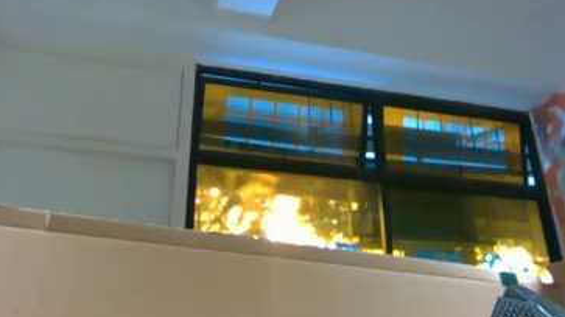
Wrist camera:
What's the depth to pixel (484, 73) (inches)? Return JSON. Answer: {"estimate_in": 113.4}
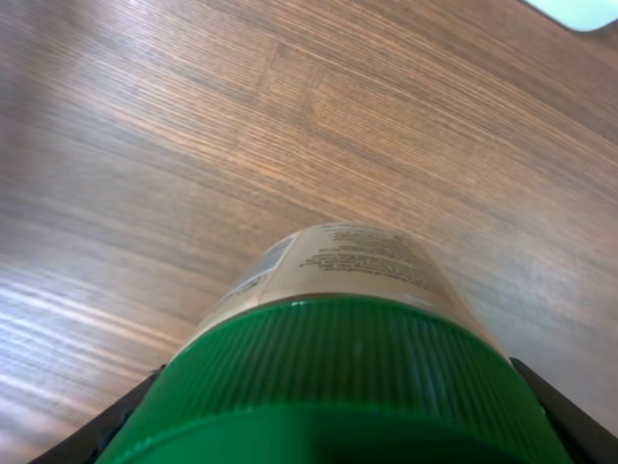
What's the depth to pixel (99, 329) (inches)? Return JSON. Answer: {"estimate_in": 13.4}
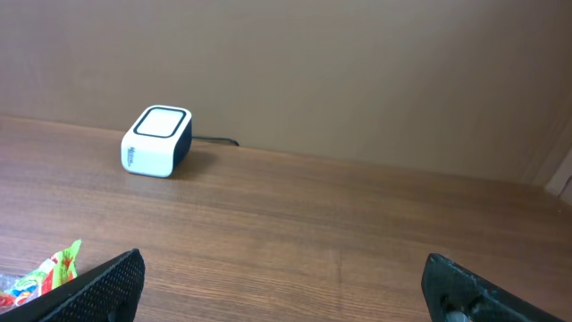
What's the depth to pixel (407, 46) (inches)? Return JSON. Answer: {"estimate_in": 20.8}
